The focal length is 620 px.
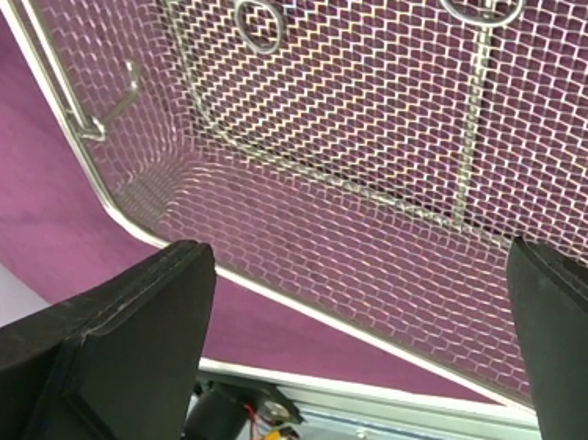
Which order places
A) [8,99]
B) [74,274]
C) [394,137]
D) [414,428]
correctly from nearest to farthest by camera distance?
[394,137]
[8,99]
[414,428]
[74,274]

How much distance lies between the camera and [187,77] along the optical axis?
1.058ft

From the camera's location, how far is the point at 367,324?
287 mm

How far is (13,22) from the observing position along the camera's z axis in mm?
242

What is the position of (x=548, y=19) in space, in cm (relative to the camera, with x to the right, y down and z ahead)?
(8.3, -6.6, 19.1)

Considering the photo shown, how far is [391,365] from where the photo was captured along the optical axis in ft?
1.515

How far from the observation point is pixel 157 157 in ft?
1.119

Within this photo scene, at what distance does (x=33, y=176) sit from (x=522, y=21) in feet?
1.514

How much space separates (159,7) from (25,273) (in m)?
0.626

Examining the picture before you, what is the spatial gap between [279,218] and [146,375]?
0.222 meters

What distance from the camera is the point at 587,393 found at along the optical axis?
94 mm

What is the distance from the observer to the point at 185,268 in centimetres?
13.0

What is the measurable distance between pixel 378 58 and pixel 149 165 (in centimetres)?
15.0

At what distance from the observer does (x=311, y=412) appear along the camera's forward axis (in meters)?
0.664

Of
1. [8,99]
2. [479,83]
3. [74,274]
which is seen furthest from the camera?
[74,274]

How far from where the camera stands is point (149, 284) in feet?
0.369

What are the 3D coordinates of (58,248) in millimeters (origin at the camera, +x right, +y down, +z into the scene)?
(-240, 28, 667)

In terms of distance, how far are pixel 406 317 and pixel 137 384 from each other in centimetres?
19.7

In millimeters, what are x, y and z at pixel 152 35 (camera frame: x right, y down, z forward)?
(-67, -89, 298)

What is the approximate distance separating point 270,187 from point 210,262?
19.4 cm

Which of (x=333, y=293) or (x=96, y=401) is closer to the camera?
(x=96, y=401)

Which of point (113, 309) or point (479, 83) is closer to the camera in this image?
point (113, 309)

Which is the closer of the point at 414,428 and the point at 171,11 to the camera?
the point at 171,11
